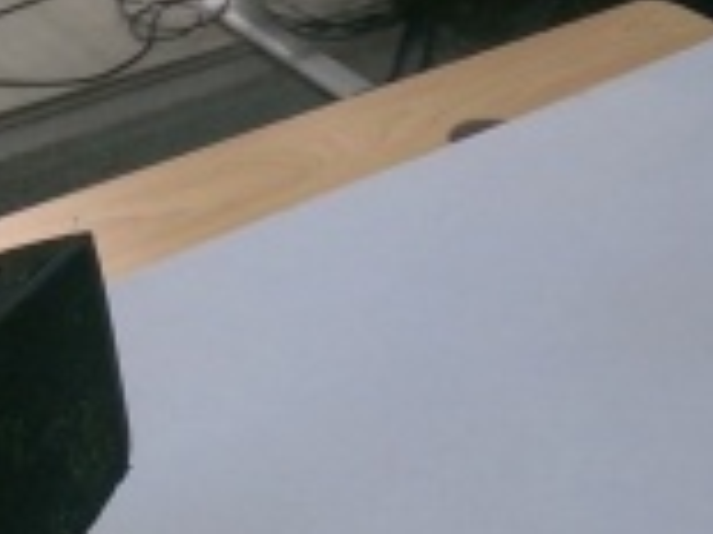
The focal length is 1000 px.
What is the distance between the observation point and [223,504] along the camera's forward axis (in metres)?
0.331

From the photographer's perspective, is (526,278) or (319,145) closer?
(526,278)

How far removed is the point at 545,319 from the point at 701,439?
3.37 inches

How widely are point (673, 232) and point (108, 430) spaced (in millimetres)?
415

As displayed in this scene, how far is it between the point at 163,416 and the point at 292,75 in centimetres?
173.3

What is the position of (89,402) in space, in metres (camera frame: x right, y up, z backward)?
(-0.022, -0.012, -0.089)

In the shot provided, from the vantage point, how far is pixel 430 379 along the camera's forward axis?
38.1 cm

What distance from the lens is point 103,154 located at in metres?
1.791

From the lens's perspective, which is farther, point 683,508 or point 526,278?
point 526,278

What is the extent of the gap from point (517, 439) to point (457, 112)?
0.932 ft

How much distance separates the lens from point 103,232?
49.6 cm

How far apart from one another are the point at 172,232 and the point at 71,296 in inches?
16.30

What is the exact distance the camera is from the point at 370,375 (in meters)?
0.384

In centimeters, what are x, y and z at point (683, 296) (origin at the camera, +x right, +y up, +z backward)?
(14.5, -1.3, -42.7)

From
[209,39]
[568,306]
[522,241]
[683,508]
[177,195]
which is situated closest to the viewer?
[683,508]

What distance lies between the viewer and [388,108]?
59.9 cm

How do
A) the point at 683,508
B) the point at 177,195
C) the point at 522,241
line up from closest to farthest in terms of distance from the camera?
1. the point at 683,508
2. the point at 522,241
3. the point at 177,195

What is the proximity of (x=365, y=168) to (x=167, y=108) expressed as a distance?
1.439 m

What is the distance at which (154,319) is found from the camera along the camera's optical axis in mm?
408

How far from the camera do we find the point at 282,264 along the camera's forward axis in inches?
17.28

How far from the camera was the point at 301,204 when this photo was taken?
47.6 cm

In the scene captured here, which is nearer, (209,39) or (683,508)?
(683,508)

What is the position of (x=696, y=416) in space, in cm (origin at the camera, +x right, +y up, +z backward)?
(13.1, -5.7, -36.7)
